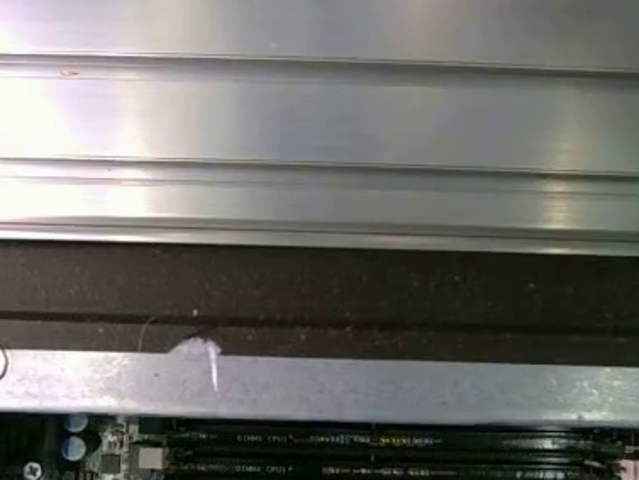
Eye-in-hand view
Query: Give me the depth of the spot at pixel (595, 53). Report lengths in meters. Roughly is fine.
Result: Approximately 0.27 m.
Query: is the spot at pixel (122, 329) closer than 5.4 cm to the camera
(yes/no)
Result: no
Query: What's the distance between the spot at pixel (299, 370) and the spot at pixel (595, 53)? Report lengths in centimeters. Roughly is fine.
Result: roughly 24 cm
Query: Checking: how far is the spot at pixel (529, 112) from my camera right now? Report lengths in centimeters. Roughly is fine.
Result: Estimated at 27 cm.
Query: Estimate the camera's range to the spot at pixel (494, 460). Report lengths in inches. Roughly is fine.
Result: About 8 in.
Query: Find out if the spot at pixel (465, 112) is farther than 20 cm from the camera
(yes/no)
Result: yes
